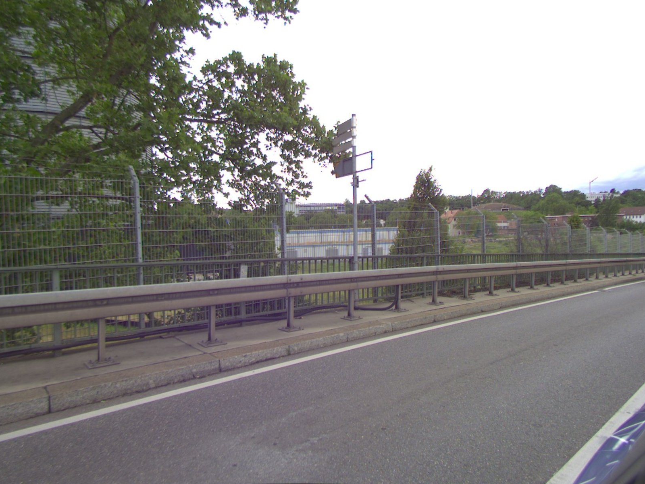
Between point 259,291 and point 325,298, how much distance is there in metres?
2.44

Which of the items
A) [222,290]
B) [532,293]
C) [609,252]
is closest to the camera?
[222,290]

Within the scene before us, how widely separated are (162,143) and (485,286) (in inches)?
366

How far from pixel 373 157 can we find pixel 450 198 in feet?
25.8

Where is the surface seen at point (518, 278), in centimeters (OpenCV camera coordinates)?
(544, 99, 1147)

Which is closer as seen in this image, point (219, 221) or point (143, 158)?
point (143, 158)

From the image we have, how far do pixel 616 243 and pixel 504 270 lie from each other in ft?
49.1

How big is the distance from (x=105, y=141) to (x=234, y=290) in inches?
163

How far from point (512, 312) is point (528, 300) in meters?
2.12

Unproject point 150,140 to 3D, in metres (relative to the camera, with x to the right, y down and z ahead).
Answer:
(-3.25, -1.84, 7.39)

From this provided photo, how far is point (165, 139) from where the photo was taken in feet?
23.9

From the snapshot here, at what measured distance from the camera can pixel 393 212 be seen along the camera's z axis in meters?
9.19

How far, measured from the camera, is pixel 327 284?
6.36 m

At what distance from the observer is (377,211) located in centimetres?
888

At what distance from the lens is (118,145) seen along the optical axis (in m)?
7.13

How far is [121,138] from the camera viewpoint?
7173 mm

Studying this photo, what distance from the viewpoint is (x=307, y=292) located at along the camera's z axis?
20.2ft

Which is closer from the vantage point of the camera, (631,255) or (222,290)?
(222,290)

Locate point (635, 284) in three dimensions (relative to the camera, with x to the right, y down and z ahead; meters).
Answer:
(11.44, 1.50, 15.31)

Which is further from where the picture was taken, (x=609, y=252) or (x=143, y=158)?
(x=609, y=252)

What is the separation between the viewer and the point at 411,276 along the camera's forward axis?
7.93 meters

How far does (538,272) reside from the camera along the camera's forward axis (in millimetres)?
14228

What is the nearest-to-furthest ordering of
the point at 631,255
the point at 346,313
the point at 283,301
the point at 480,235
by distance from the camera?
the point at 283,301 → the point at 480,235 → the point at 631,255 → the point at 346,313
